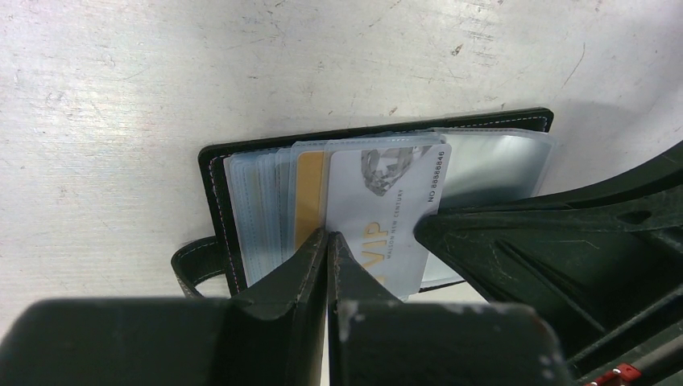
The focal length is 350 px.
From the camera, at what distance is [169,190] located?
133 millimetres

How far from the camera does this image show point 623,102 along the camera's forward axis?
179 mm

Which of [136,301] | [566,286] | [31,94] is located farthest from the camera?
[566,286]

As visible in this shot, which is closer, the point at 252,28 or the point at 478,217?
the point at 252,28

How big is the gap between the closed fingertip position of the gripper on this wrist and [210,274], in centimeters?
5.5

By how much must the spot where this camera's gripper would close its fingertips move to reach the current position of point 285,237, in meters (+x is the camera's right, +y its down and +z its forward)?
(-0.018, 0.001, 0.003)

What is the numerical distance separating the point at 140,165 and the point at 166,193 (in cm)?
1.4

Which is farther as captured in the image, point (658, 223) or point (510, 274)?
point (510, 274)

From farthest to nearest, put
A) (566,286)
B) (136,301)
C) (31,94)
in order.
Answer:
(566,286) → (31,94) → (136,301)

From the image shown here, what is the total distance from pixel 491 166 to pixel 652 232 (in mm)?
67

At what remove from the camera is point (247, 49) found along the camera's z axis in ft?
0.377

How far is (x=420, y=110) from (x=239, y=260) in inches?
3.99

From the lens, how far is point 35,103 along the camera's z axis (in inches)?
4.15

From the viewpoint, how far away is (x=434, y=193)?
16.1cm

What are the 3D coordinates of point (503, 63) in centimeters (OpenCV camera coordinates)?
(6.9, -5.6, 14.6)

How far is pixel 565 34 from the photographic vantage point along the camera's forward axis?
14.7 cm

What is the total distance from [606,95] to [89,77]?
0.222m

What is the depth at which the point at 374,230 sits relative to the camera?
16.2 centimetres

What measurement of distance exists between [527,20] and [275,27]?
0.101 metres

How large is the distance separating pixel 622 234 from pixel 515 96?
7.1 centimetres

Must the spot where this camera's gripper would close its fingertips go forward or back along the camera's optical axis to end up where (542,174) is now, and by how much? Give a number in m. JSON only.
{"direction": "forward", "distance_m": 0.031}

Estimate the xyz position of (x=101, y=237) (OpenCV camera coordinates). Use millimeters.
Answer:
(-93, 16, 135)

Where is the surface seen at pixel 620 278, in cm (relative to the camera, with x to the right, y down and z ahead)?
(10.6, 3.1, 13.0)

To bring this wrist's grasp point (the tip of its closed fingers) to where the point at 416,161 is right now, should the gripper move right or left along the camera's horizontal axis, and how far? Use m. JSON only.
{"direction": "right", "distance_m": 0.038}

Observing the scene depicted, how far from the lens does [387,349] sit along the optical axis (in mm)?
30

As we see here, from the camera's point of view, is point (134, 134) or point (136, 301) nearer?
point (136, 301)

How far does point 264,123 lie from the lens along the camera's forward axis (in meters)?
0.130
